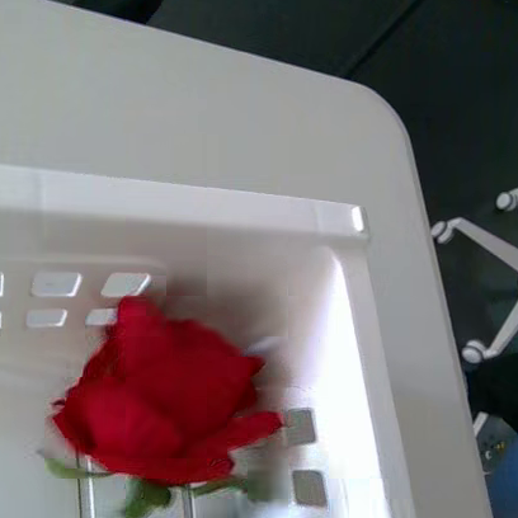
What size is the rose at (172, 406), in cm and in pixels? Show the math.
True size ≈ 6.2 cm
Opposite edges: (132, 474), (217, 334)
Apparent size = √((217 − 132)² + (474 − 334)²) = 164 px
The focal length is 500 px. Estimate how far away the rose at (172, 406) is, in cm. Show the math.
Distance from the camera = focal length × true size / apparent size = 500 × 6.2 / 164 = 18.9 cm
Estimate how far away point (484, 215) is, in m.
1.67
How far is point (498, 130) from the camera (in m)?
1.84
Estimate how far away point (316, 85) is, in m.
0.38
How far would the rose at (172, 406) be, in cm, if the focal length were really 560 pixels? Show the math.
Distance from the camera = focal length × true size / apparent size = 560 × 6.2 / 164 = 21.2 cm
